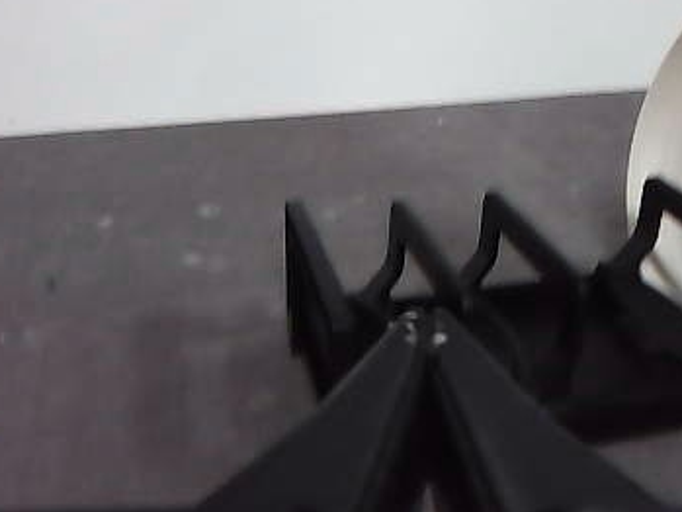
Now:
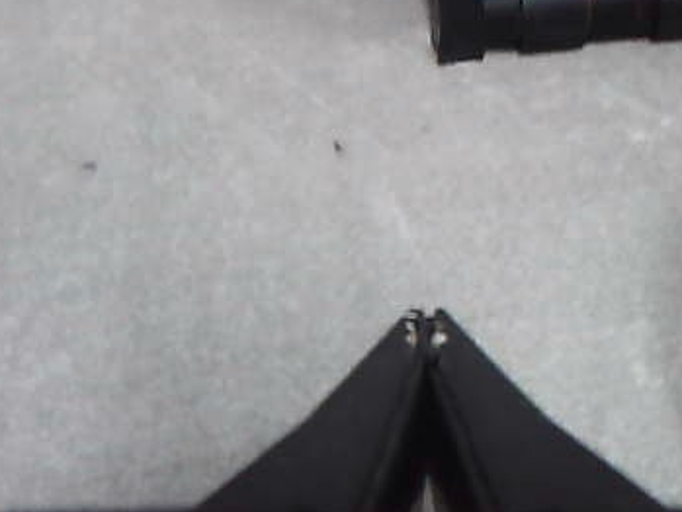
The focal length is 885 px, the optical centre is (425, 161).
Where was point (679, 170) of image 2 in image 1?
out of view
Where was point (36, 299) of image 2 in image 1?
out of view
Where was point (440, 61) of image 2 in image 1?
hidden
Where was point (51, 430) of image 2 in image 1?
out of view
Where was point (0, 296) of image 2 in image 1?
out of view
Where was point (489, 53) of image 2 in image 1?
hidden
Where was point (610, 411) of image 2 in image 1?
out of view
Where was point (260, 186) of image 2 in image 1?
out of view
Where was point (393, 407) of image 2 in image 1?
on the gripper
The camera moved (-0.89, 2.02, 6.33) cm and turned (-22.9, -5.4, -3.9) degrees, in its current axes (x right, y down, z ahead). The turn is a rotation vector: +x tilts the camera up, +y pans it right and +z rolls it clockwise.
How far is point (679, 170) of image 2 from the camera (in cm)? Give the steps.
In image 1: out of view, so can't triangulate
Depth by eye ~ 27.0 cm
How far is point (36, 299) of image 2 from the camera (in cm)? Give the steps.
In image 1: out of view, so can't triangulate
Depth by eye ~ 22.8 cm
